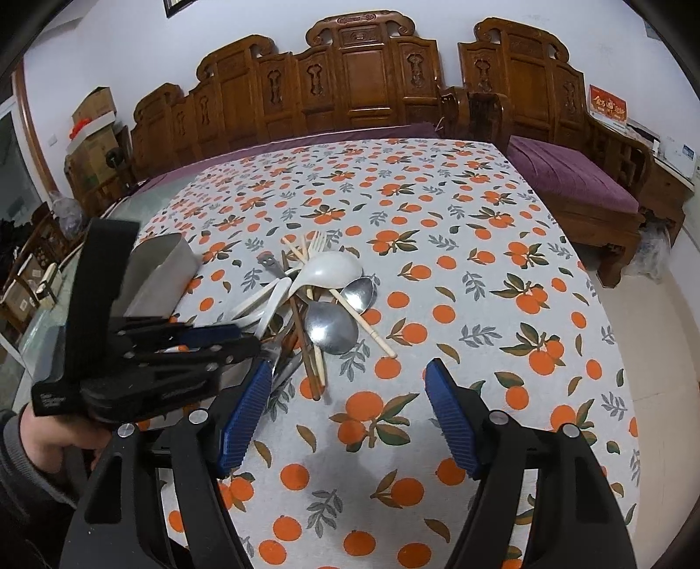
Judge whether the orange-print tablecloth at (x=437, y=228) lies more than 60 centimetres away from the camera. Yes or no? no
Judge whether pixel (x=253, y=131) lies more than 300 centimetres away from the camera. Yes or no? no
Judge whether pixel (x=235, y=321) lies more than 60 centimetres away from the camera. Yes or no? no
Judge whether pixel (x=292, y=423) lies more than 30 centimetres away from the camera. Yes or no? no
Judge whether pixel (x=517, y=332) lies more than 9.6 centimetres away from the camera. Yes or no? yes
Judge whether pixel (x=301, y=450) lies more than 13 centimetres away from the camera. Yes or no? yes
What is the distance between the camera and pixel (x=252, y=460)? 16.8 centimetres
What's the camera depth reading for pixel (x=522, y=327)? 20.9 centimetres
